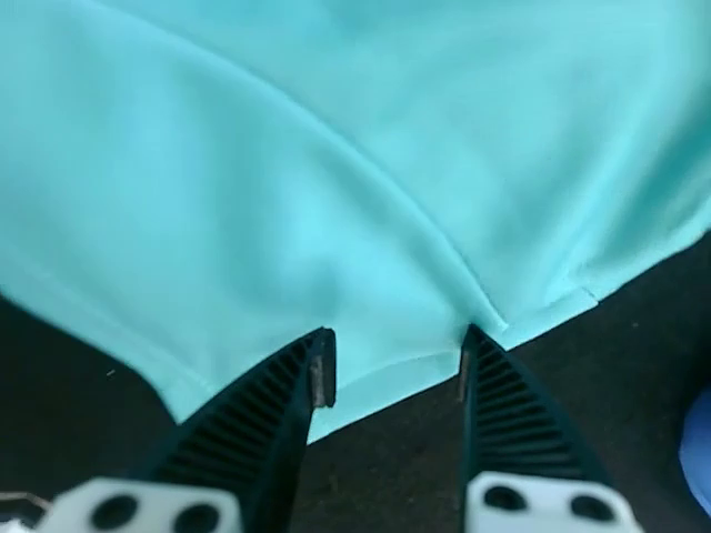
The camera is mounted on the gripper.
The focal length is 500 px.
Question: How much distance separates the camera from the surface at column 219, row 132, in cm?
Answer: 12.4 centimeters or so.

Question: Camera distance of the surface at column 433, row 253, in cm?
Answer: That's 13.2 centimeters.

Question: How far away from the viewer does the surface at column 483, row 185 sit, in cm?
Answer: The depth is 12.6 centimeters.

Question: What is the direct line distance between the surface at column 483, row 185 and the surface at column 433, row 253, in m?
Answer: I get 0.021 meters.

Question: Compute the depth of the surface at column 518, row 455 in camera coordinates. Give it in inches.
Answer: Estimated at 3.4 inches.

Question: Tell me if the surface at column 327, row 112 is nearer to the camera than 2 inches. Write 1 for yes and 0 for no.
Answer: 0

